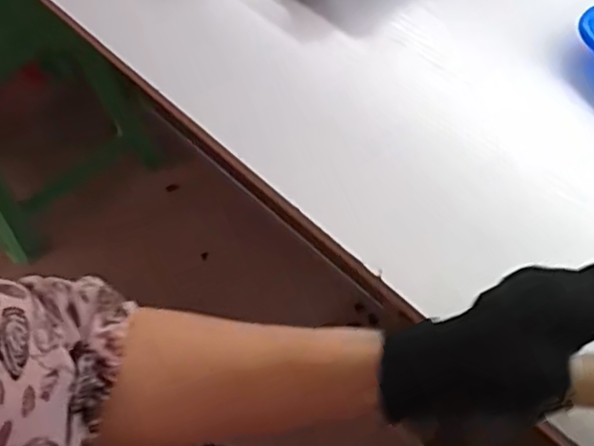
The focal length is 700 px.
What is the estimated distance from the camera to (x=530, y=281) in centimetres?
34.2

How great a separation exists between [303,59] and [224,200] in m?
0.746

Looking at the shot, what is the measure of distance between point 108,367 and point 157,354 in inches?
0.94

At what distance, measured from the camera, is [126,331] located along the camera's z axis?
1.187 ft

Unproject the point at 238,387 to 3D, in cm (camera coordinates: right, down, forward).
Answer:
(-2.9, 8.2, 36.4)

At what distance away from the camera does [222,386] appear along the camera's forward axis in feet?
1.190

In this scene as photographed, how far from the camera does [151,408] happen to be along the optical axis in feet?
1.179

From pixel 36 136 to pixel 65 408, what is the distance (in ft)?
3.330

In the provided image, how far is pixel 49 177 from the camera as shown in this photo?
46.01 inches

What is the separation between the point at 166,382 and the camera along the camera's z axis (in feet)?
1.176

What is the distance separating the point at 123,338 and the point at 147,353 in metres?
0.014

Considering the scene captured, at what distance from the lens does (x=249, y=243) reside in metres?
1.380

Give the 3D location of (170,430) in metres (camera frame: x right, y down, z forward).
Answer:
(-0.064, 0.104, 0.367)

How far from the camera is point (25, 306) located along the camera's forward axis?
31.1cm

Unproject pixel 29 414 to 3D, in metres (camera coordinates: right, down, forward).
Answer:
(-0.111, 0.079, 0.303)

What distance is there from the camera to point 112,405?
13.93 inches
